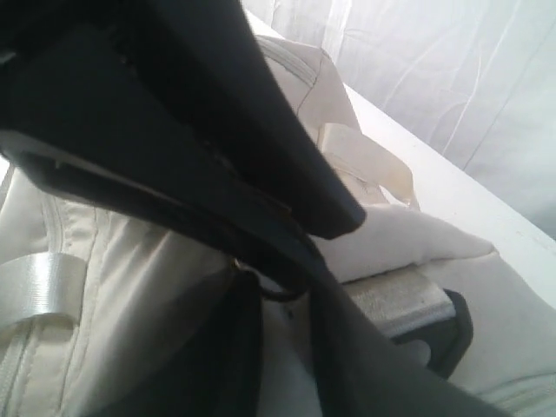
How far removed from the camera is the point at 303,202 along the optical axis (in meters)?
0.096

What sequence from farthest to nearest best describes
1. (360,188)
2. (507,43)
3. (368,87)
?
(368,87) → (507,43) → (360,188)

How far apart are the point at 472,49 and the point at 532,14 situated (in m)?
0.106

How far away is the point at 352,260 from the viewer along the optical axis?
0.419 feet

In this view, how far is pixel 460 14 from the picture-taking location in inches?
28.71

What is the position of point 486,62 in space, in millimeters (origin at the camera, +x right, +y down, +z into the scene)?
(345, -208, 712)

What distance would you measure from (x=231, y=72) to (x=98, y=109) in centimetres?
2.2

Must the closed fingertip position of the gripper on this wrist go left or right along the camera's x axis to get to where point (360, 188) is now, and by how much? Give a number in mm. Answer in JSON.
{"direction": "right", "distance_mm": 90}

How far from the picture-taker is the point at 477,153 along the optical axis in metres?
0.763

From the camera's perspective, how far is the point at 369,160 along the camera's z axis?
18.55 inches

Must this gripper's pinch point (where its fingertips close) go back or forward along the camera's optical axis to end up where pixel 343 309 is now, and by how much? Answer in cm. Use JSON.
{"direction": "back", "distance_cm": 2.7}

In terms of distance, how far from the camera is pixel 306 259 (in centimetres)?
9.7

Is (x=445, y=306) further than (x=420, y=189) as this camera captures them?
No

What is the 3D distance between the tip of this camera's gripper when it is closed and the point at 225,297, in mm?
25

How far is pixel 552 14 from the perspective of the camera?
0.614 metres

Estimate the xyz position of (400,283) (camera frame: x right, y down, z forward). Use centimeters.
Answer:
(3.7, 2.8, 12.9)

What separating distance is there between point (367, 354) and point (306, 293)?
0.124ft

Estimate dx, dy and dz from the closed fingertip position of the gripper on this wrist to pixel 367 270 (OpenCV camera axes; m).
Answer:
(0.025, -0.009, 0.009)

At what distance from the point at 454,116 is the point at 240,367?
31.26 inches

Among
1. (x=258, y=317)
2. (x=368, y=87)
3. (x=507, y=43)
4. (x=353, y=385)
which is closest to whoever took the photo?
(x=353, y=385)

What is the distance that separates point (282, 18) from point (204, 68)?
3.754 feet

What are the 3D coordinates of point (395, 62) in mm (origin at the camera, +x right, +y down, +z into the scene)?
(238, -256, 865)

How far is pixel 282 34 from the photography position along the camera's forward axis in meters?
1.144

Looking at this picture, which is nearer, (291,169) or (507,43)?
(291,169)

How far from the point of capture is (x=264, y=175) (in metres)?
0.088

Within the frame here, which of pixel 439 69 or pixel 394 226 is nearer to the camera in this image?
pixel 394 226
